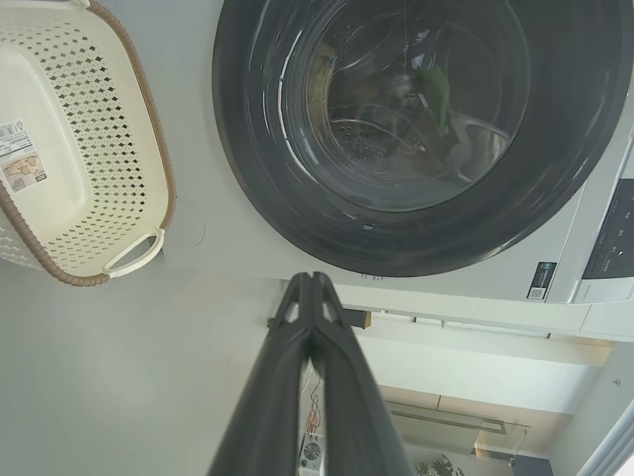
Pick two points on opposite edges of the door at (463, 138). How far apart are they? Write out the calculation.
True size ≈ 44.5 cm
Edges: (220, 138), (609, 138)
Apparent size = 609 - 220 = 389 px
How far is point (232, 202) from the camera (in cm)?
53.3
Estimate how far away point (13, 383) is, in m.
0.432
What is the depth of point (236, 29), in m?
0.394
